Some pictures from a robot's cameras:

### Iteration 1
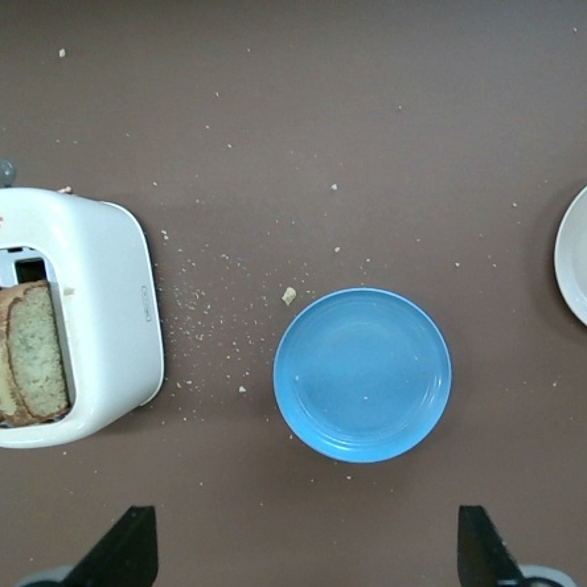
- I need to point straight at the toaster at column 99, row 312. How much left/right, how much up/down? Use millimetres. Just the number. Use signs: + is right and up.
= [-200, +47]

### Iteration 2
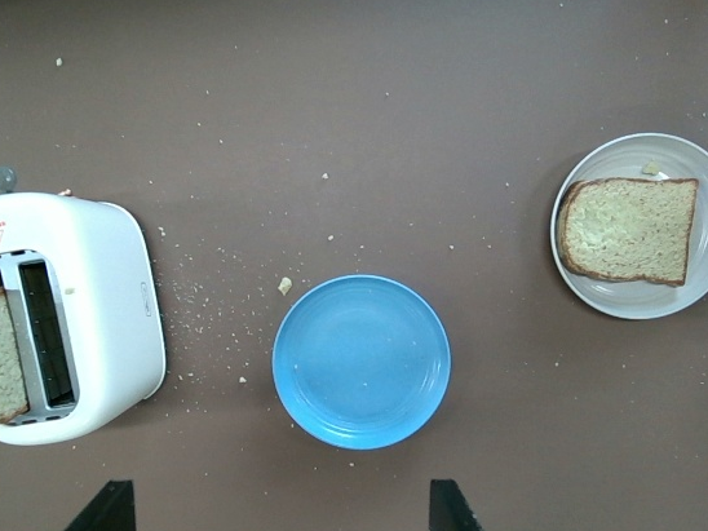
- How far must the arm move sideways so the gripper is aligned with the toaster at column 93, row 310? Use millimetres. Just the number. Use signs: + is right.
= -183
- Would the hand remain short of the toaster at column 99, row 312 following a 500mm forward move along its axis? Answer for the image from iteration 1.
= no

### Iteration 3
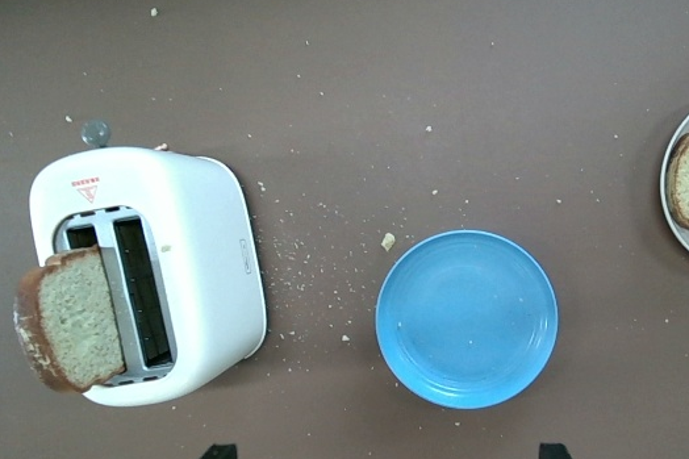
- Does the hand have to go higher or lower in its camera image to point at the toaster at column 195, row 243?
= up

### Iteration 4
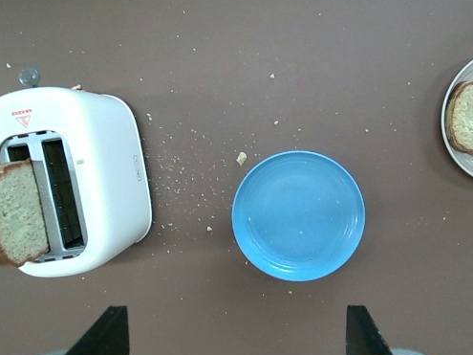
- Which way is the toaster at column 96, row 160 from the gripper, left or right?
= left
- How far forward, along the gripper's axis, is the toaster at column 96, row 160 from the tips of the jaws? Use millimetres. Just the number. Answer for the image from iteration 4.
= 268
